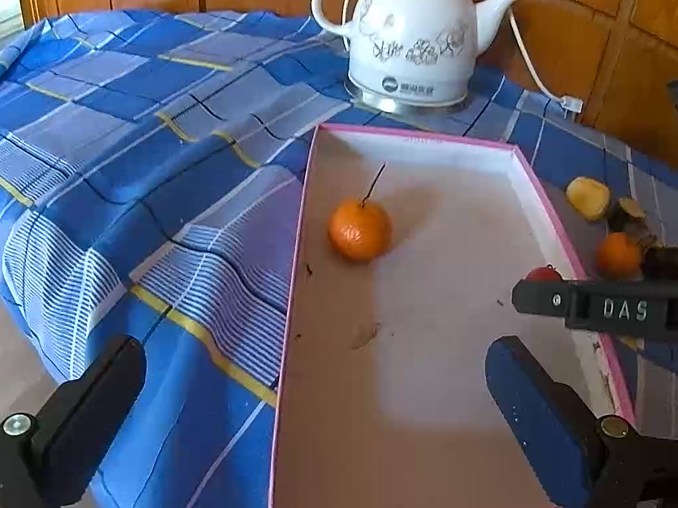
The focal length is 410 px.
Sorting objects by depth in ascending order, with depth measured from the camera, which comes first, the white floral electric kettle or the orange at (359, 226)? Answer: the orange
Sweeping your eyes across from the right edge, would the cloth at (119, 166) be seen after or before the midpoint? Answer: after
